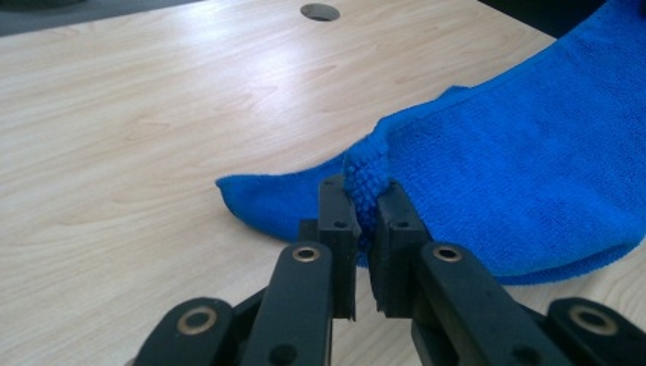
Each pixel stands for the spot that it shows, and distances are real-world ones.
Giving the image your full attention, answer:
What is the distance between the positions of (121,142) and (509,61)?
0.409 metres

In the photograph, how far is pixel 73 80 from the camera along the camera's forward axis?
27.6cm

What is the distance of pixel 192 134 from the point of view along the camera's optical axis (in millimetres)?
252

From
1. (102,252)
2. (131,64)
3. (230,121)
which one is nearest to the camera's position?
(102,252)

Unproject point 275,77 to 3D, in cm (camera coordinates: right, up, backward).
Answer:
(-4.6, 10.0, -31.1)

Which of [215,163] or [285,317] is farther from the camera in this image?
[215,163]

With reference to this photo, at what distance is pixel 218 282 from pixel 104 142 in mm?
142

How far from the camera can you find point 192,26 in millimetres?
352

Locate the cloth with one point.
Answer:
(520, 174)

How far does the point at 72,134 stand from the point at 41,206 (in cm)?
6.3

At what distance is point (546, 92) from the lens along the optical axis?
0.576ft

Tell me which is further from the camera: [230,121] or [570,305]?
[230,121]

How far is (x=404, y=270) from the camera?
77 mm

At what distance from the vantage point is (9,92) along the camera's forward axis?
25.8 cm

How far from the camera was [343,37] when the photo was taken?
376 millimetres

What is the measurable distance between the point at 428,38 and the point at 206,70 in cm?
26.3

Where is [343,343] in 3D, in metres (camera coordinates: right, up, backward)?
(0.010, -0.083, -0.170)

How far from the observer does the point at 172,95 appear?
0.914 ft
